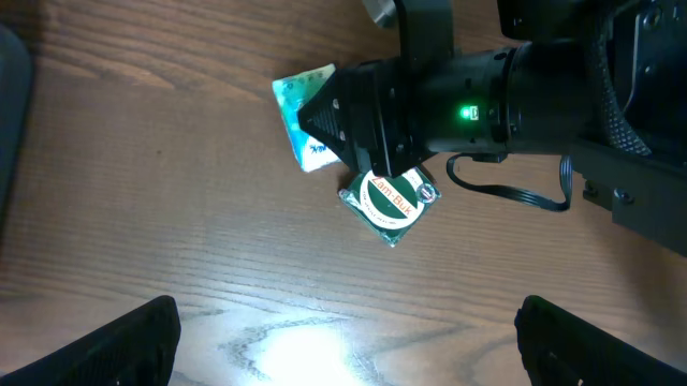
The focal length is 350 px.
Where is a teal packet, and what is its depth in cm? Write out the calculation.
Location: (390, 202)
Endpoints: (364, 221), (417, 169)
Size in pixels = sqrt((417 - 364)^2 + (221 - 169)^2) = 74 px
Physical size: about 6.2 cm
Depth = focal length * physical size / size in pixels = 350 * 6.2 / 74 = 29.3 cm
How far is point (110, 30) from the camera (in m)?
0.285
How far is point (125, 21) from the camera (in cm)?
28.7
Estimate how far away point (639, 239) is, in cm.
34.7
